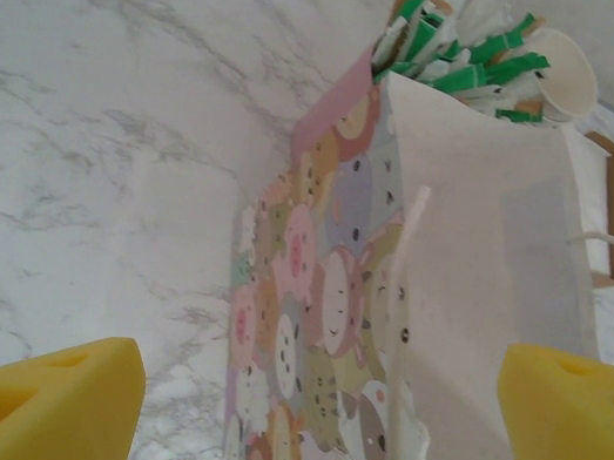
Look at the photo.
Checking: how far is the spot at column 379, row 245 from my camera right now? 19.4cm
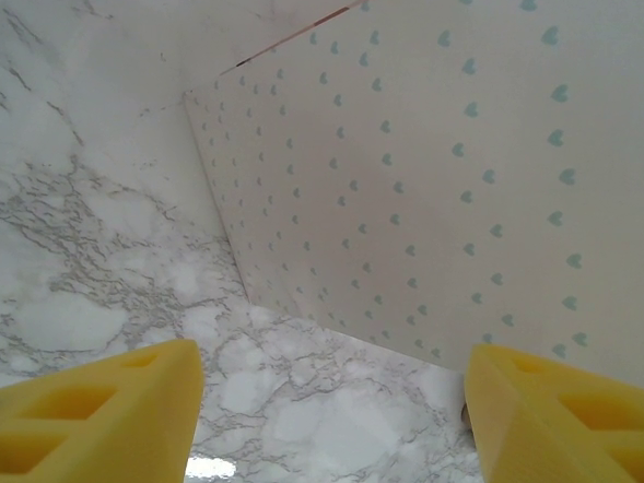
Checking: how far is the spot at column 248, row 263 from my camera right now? 21.3cm
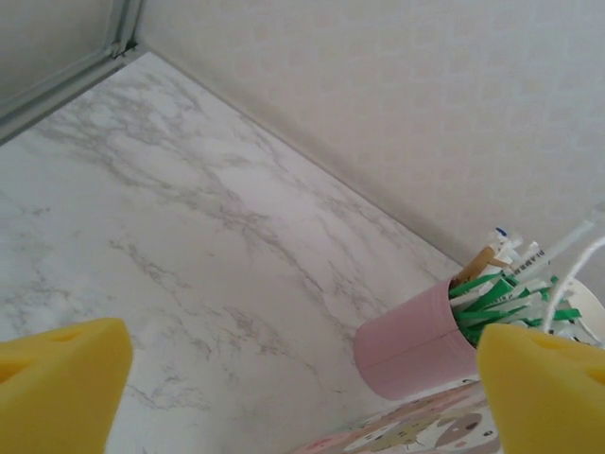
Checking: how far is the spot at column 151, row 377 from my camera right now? 33.6cm
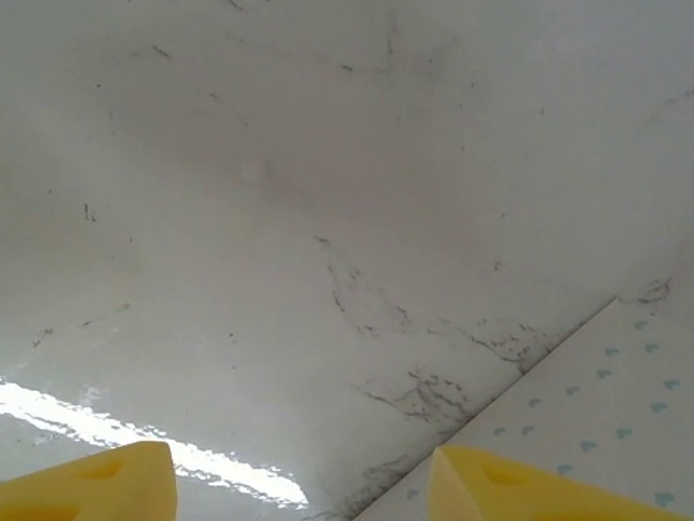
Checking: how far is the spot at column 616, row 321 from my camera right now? 17.5cm
